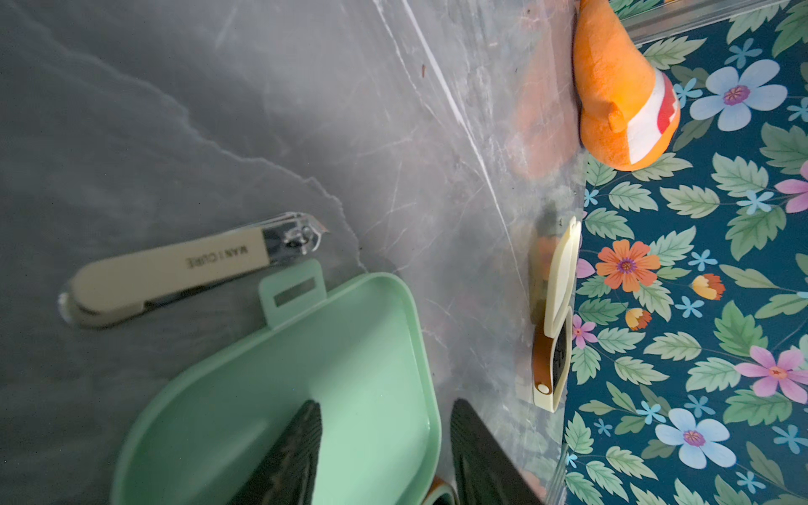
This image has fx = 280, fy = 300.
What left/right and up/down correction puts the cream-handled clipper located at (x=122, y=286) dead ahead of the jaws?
left 2.4 inches, up 2.1 inches

